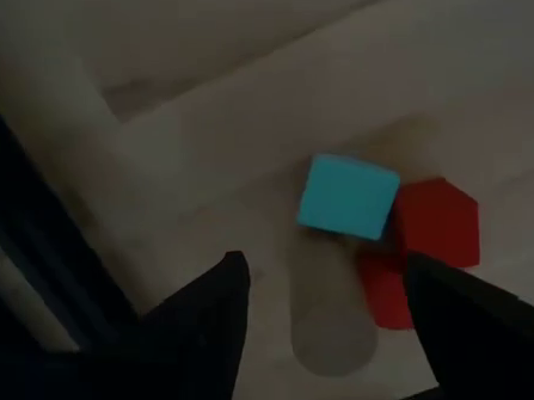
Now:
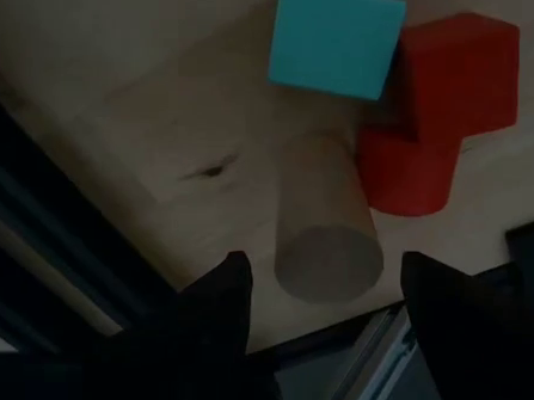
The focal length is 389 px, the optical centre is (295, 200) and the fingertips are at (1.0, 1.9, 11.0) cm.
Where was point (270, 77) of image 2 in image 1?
[299, 220]
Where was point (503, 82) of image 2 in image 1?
[469, 236]
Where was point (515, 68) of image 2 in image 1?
[477, 227]
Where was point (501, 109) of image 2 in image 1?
[469, 252]
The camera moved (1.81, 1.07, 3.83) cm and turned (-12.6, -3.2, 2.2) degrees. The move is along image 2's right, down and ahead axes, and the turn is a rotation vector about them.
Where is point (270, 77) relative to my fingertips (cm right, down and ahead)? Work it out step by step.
Same point in image 1: (299, 220)
Lens distortion: small
With the camera's turn undone = (299, 220) rotated by (12.6, 3.2, -2.2) degrees = (320, 133)
Disparity in y = 133 − 77 = 56 px
Pixels from centre = 133 − 200 = -67 px
Depth = (focal length × move down − pixels from centre × move ahead) / disparity = (389 × 1.07 − (-67) × 3.83) / 56 = (416.23 − (-256.61)) / 56 = 672.84 / 56 = 12.0 cm
Right of the camera = (x − centre x) × depth / focal length = (270 − 295) × 12.0 / 389 = -0.8 cm
Down from the camera = (y − centre y) × depth / focal length = (77 − 200) × 12.0 / 389 = -3.8 cm
From the fingertips = (right, down, depth) − fingertips = (-0.8, -3.8, 12.0) − (1.0, 1.9, 11.0) = (-1.8, -5.7, 1.0) cm
If I closed now, would that point be between the fingertips? no
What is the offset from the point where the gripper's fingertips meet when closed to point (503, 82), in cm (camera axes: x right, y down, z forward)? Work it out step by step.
Same point in image 1: (469, 236)
Lens distortion: small
With the camera's turn undone = (469, 236) rotated by (12.6, 3.2, -2.2) degrees = (497, 142)
Disparity in y = 142 − 82 = 60 px
Pixels from centre = 142 − 200 = -58 px
Depth = (focal length × move down − pixels from centre × move ahead) / disparity = (389 × 1.07 − (-58) × 3.83) / 60 = (416.23 − (-222.14)) / 60 = 638.37 / 60 = 10.6 cm
Right of the camera = (x − centre x) × depth / focal length = (503 − 295) × 10.6 / 389 = 5.7 cm
Down from the camera = (y − centre y) × depth / focal length = (82 − 200) × 10.6 / 389 = -3.2 cm
From the fingertips = (right, down, depth) − fingertips = (5.7, -3.2, 10.6) − (1.0, 1.9, 11.0) = (4.7, -5.1, -0.4) cm
If I closed now, would that point be between the fingertips? no
